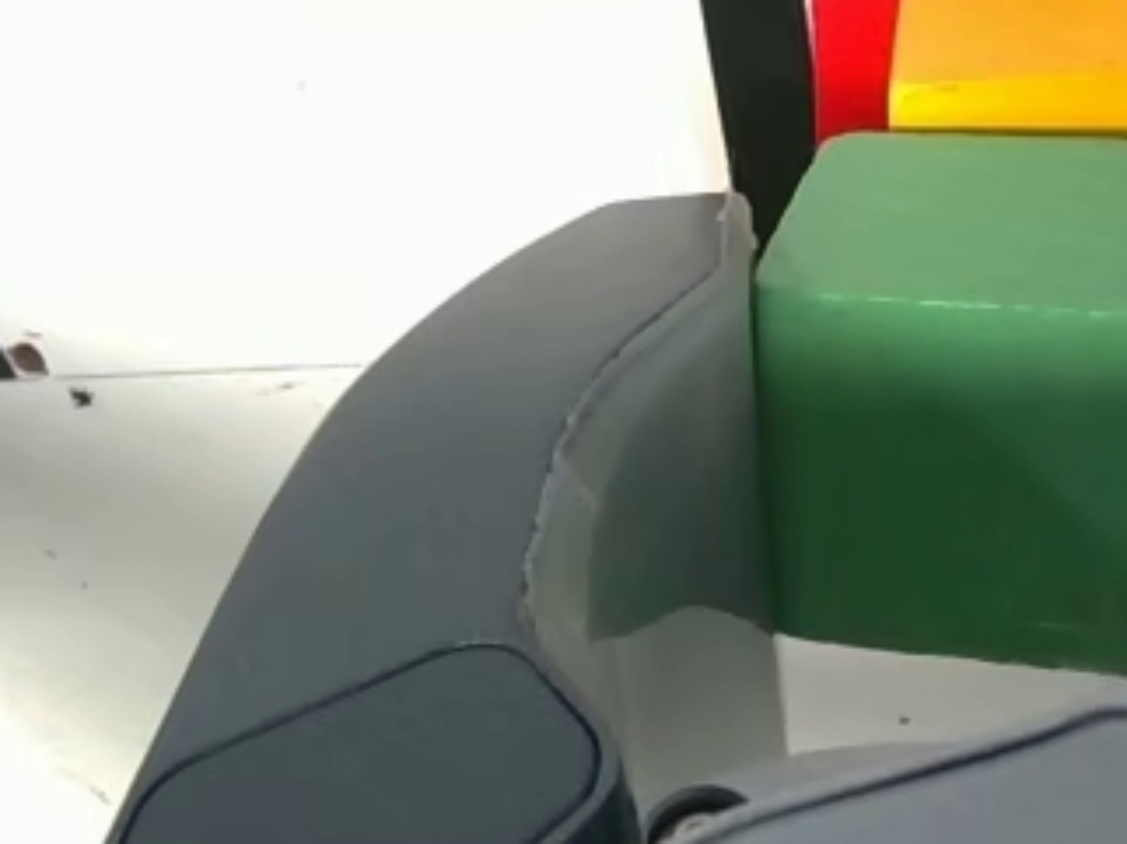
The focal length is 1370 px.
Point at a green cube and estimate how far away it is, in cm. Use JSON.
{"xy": [981, 299], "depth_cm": 11.2}
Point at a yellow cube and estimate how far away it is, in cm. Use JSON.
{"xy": [1121, 43], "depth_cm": 15.1}
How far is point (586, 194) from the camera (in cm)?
25.7
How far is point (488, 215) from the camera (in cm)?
26.2
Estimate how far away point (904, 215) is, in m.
0.126
